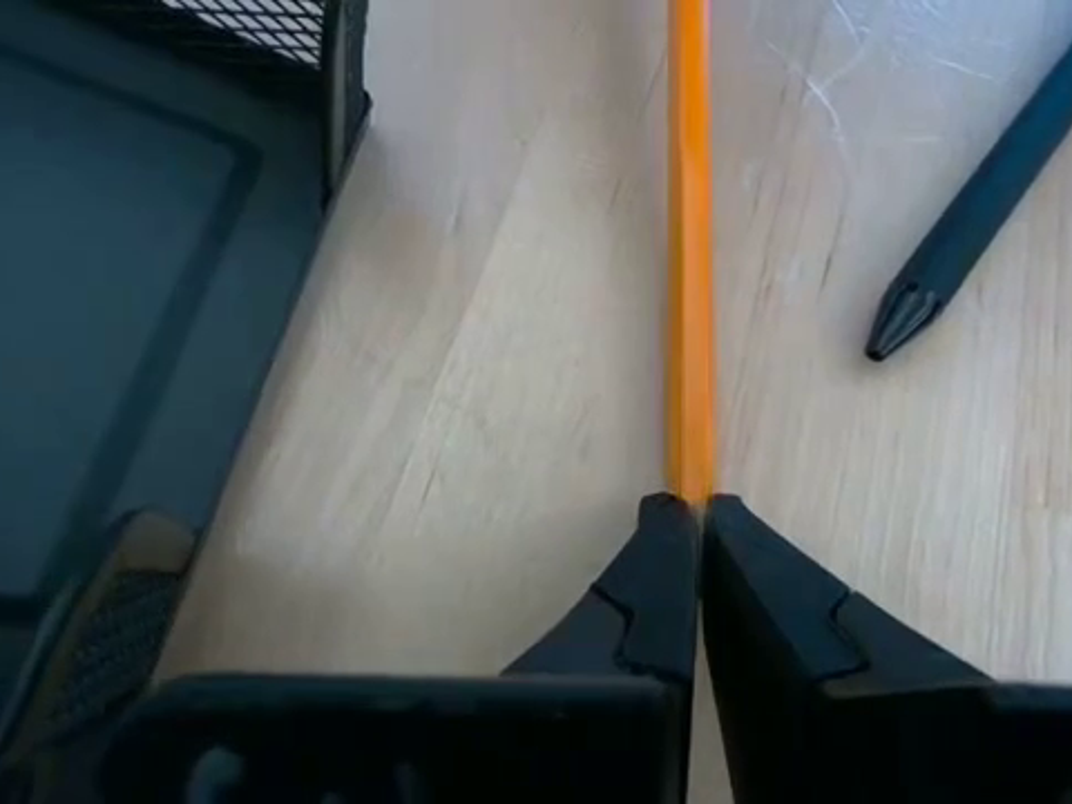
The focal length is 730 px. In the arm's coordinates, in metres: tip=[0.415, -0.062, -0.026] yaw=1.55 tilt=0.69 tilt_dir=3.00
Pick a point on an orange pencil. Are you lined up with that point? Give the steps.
Orange pencil: pixel (691, 249)
Spot straight below the gripper: (678, 534)
Offset right in the picture: about 0.002 m
Offset up in the picture: about 0.046 m
Picture right, in the arm's axes = (cos(yaw), sin(yaw)) = (cos(1.55), sin(1.55)) = (0.021, 1.000)
Picture up, in the arm's axes = (-sin(yaw), cos(yaw)) = (-1.000, 0.021)
Move = offset right * picture right + offset up * picture up = 0.002 * (0.021, 1.000) + 0.046 * (-1.000, 0.021) = (-0.046, 0.003) m
New position = tip + move = (0.415, -0.062) + (-0.046, 0.003) = (0.369, -0.059) m
Distance to move = sqrt((-0.046)^2 + 0.003^2) = 0.046 m
Lined up (within 0.02 m)? 0.046 >= 0.02, so no
